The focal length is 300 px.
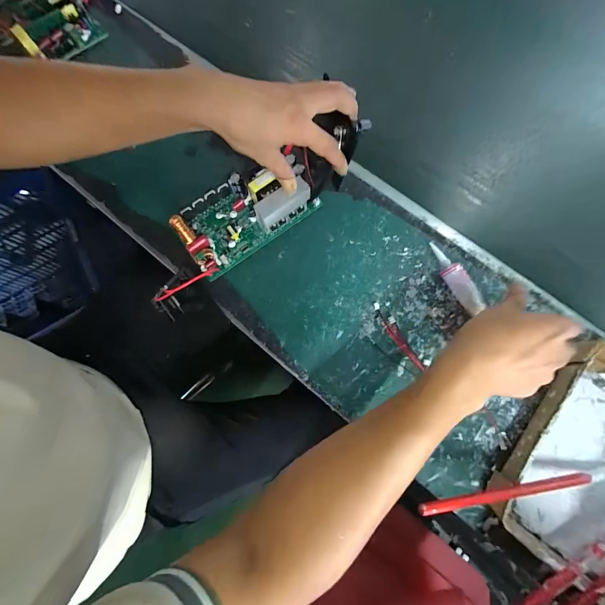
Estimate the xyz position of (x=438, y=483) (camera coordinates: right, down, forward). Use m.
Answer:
(0.156, 0.207, 0.339)

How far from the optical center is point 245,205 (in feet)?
1.375

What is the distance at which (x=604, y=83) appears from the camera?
820mm

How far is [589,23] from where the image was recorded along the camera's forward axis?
747mm

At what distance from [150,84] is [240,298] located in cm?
23.3

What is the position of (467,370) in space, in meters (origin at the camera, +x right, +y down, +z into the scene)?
(0.135, 0.056, 0.243)

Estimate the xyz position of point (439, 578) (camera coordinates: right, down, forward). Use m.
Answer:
(0.310, 0.624, 0.671)

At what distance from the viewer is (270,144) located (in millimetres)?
292

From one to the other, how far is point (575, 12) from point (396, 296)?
97.8 cm

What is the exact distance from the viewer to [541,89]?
89.3 centimetres

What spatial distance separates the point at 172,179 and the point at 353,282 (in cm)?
31.2

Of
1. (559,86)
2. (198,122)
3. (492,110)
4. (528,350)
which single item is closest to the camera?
(528,350)

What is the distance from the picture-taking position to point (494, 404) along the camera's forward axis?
358mm

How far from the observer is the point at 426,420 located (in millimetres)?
240

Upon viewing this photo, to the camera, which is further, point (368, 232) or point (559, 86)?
point (559, 86)

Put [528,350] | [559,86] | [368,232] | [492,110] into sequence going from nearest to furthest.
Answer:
[528,350] < [368,232] < [559,86] < [492,110]

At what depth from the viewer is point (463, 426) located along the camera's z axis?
35.3cm

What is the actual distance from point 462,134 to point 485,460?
46.08 inches

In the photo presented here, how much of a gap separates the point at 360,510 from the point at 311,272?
0.268 metres

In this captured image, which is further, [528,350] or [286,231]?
[286,231]

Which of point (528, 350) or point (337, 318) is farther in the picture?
point (337, 318)

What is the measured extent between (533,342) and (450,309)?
0.471 ft

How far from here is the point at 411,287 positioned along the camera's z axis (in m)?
0.392
